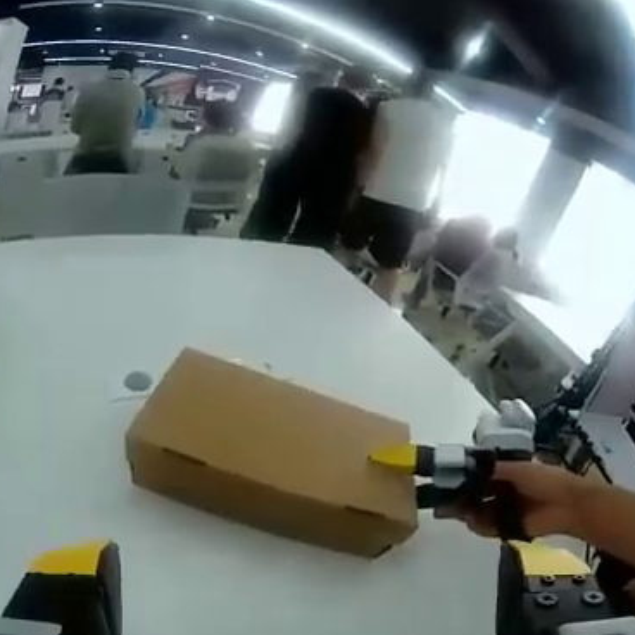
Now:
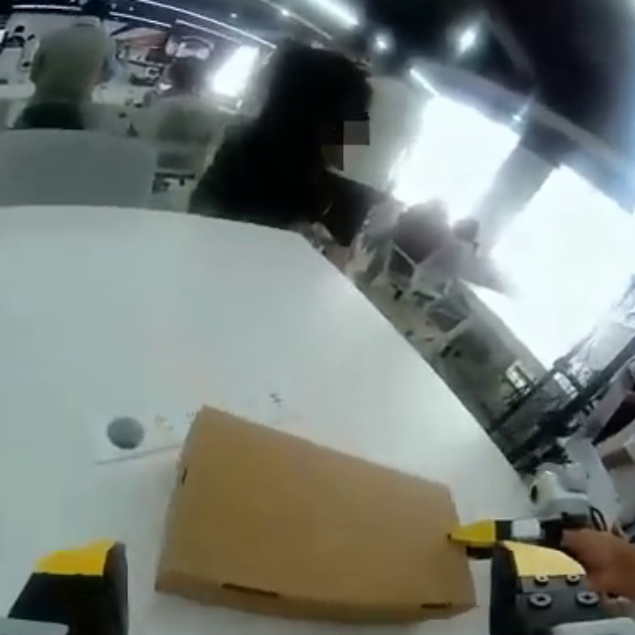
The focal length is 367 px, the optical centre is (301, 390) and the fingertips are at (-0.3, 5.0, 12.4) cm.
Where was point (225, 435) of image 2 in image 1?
[197, 365]
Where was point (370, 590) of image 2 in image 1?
[293, 481]
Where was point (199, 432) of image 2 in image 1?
[178, 361]
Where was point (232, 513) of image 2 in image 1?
[188, 409]
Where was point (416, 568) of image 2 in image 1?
[345, 477]
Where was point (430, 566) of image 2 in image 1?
[362, 480]
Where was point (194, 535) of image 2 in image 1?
[155, 419]
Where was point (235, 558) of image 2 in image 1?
[184, 437]
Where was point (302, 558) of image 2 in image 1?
[237, 445]
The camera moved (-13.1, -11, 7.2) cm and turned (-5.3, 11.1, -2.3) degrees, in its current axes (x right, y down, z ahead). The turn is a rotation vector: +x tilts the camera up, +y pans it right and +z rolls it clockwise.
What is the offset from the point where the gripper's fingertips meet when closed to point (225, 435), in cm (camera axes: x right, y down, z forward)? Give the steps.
In image 1: (197, 365)
Lens distortion: small
Without the rotation = (197, 365) rotated by (5.3, -11.1, 2.3) degrees = (115, 321)
Shift in y = 321 - 435 = -114 px
Pixels from centre = 321 - 390 = -69 px
Depth = (focal length · move down - pixels from centre · move ahead) / shift = (367 · (-11) - (-69) · 7.2) / (-114) = (-4037 - (-496.8)) / (-114) = -3540.2 / (-114) = 31.1 cm
Right of the camera ≈ -6.6 cm
Down from the camera ≈ 3.9 cm
From the fingertips = (right, down, depth) - fingertips = (-6.6, 3.9, 31.1) - (-0.3, 5.0, 12.4) = (-6.3, -1.1, 18.7) cm
If I closed now, would that point be between the fingertips? no
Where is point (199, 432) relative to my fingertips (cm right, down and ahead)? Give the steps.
In image 1: (178, 361)
Lens distortion: small
Without the rotation = (178, 361) rotated by (5.3, -11.1, 2.3) degrees = (92, 315)
Shift in y = 315 - 432 = -117 px
Pixels from centre = 315 - 390 = -75 px
Depth = (focal length · move down - pixels from centre · move ahead) / shift = (367 · (-11) - (-75) · 7.2) / (-117) = (-4037 - (-540)) / (-117) = -3497 / (-117) = 29.9 cm
Right of the camera ≈ -8.6 cm
Down from the camera ≈ 3.5 cm
From the fingertips = (right, down, depth) - fingertips = (-8.6, 3.5, 29.9) - (-0.3, 5.0, 12.4) = (-8.3, -1.5, 17.5) cm
If I closed now, would that point be between the fingertips? no
